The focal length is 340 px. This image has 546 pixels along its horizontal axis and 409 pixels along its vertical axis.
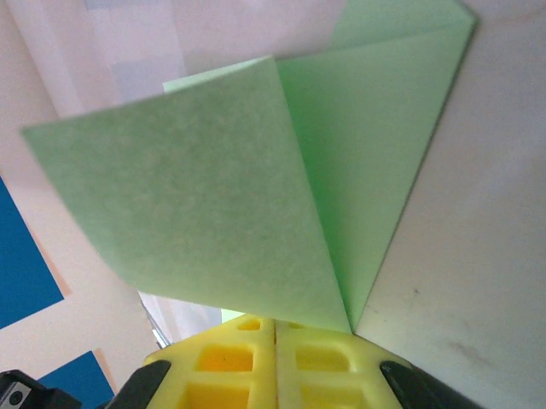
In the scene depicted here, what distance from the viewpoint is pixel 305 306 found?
6.9 cm

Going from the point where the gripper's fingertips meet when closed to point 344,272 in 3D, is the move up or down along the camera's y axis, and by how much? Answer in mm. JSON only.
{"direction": "up", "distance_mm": 20}

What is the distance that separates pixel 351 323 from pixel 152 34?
0.10m

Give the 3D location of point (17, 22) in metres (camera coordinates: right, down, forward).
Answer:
(-0.425, -0.305, 0.557)

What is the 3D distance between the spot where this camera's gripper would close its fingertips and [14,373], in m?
0.16

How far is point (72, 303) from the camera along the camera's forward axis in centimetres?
66.4

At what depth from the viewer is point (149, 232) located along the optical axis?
0.199ft

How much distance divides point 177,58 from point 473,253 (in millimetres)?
87

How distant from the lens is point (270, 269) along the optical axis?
0.212ft

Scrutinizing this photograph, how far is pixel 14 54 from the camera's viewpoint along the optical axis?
23.62 inches

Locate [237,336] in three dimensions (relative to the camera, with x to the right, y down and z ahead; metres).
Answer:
(-0.007, 0.029, 0.073)

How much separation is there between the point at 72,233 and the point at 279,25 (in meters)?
0.73

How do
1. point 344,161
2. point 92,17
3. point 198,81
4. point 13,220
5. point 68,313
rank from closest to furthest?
point 344,161 → point 198,81 → point 92,17 → point 13,220 → point 68,313

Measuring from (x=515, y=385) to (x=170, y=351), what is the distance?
58 mm

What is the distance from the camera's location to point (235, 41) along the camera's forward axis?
68 mm

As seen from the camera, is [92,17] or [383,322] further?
[92,17]

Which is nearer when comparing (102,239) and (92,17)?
(102,239)

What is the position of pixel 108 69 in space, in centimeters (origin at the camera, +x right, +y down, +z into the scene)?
(-8.0, -6.6, 16.3)

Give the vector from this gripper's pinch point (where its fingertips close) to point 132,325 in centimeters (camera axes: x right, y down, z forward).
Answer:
(-30.5, 23.3, 63.6)

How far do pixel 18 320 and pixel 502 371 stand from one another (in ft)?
2.57

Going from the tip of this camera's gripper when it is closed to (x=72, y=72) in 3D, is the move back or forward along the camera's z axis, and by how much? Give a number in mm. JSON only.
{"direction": "forward", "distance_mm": 175}

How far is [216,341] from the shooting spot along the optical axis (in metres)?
0.07

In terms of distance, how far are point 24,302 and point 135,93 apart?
0.67m

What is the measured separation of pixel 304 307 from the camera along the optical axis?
6.9 cm

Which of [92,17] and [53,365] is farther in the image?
[53,365]

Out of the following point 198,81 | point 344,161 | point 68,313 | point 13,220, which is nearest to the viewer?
point 344,161

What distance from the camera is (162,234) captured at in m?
0.06
